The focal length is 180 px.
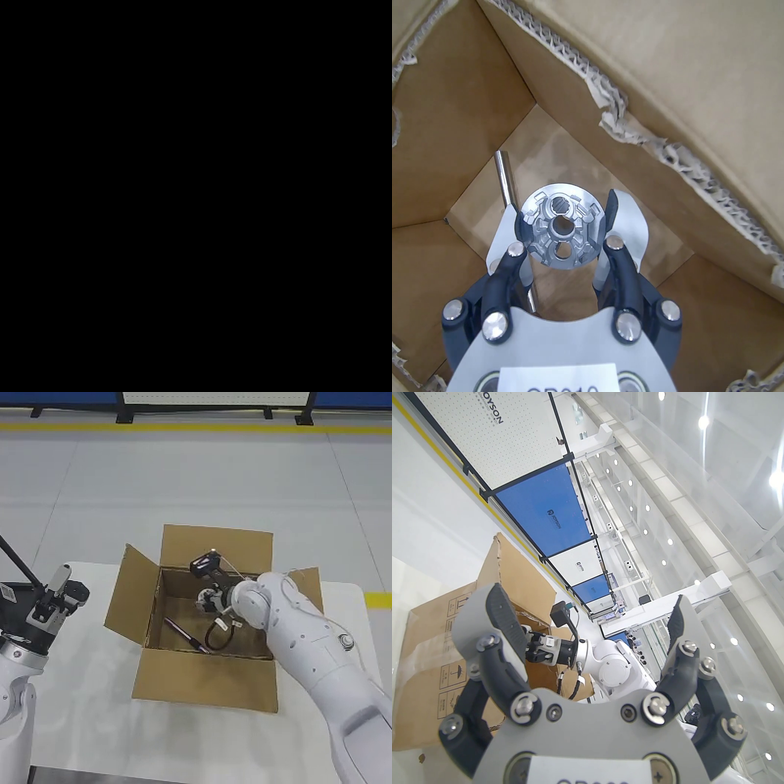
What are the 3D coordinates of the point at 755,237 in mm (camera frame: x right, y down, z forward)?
(82, 21, 92)

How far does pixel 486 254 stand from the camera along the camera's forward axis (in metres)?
0.243

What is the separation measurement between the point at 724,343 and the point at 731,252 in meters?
0.074

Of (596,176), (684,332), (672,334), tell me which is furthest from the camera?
(596,176)

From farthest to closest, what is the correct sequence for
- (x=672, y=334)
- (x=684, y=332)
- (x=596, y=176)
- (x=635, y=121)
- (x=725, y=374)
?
1. (x=596, y=176)
2. (x=684, y=332)
3. (x=725, y=374)
4. (x=635, y=121)
5. (x=672, y=334)

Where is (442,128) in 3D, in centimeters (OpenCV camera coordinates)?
(-12.8, -5.8, 14.2)

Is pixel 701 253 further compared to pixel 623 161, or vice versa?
pixel 701 253

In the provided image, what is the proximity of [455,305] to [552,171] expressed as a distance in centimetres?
18.5

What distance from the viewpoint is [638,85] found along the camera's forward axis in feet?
0.264

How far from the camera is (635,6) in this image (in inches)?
2.84

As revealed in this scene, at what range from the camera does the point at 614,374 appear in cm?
5.1

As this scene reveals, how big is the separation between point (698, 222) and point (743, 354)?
99 millimetres

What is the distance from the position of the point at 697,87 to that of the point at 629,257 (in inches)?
3.15

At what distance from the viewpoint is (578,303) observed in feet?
0.805

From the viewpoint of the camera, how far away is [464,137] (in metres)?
0.170

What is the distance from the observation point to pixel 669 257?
241mm

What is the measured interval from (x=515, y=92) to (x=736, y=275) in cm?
28.3

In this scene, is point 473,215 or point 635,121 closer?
point 635,121

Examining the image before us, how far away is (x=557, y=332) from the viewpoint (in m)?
0.057

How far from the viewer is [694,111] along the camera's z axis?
0.263 feet

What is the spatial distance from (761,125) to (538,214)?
0.120 m

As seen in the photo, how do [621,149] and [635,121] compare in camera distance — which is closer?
[635,121]

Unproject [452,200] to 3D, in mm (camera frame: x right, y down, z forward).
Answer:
(-190, 8, 233)
